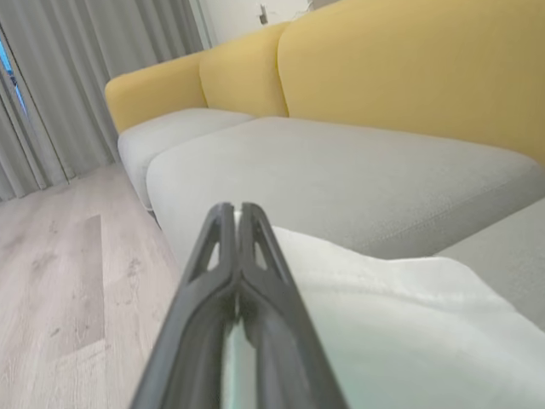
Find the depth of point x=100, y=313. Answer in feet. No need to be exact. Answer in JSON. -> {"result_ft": 4}
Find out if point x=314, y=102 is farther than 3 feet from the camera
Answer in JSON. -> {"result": true}
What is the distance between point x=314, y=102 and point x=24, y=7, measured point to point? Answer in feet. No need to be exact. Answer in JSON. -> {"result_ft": 9}
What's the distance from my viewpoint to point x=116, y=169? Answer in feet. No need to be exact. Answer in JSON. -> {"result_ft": 10}
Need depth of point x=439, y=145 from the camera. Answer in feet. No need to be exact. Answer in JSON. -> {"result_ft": 3}
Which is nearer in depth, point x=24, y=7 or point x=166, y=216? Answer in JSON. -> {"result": "point x=166, y=216"}
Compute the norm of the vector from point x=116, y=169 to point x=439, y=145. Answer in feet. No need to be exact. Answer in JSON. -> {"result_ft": 9}
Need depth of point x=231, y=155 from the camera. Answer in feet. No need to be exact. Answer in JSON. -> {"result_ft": 4}
